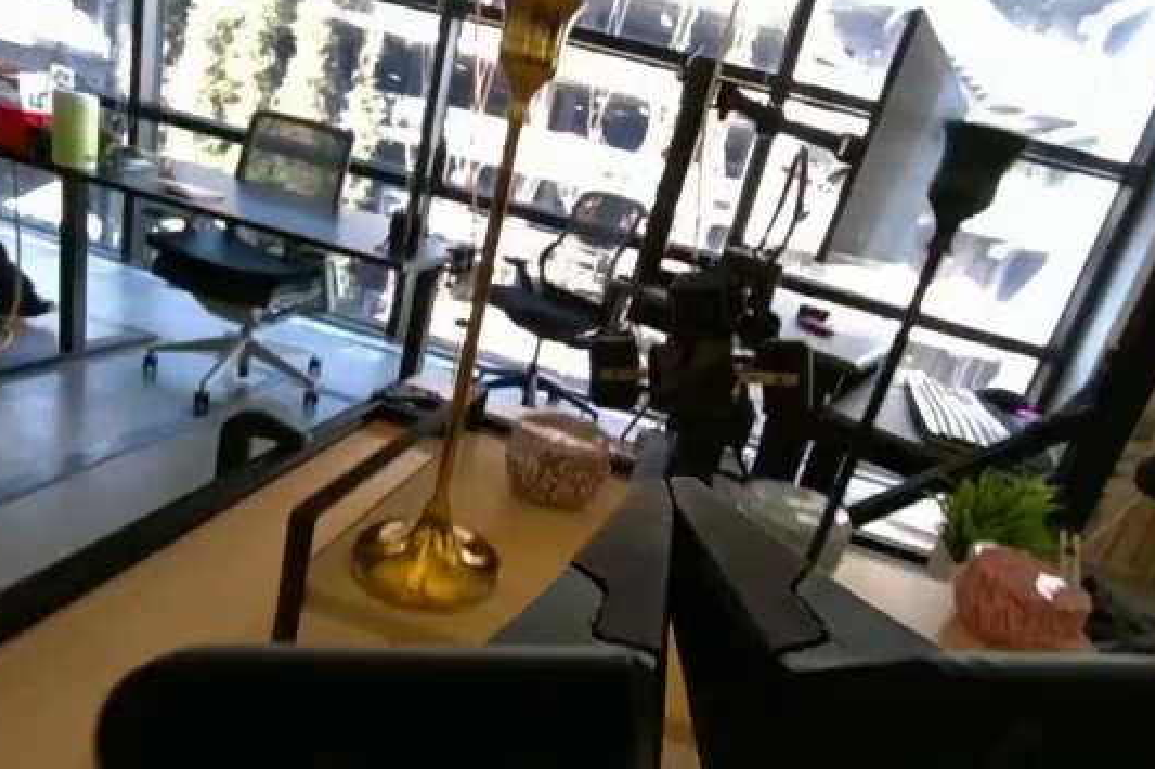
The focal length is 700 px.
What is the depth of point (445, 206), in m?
3.547
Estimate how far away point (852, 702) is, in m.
0.044
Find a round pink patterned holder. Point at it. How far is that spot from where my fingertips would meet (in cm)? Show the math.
Where the fingertips would meet: at (663, 508), depth ≈ 11.0 cm
Round pink patterned holder: at (555, 445), depth ≈ 39.0 cm
Ahead = object depth − fingertip depth = 39.0 − 11.0 = 28.0 cm
Right of the fingertips ≈ -3.4 cm
Down from the fingertips ≈ 1.4 cm
Straight-line distance = √(ahead² + right² + down²) = √(28.0² + (-3.4)² + 1.4²) = 28.2 cm
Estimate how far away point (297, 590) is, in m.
0.286
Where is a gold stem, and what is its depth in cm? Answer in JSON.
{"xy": [440, 507], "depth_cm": 31.0}
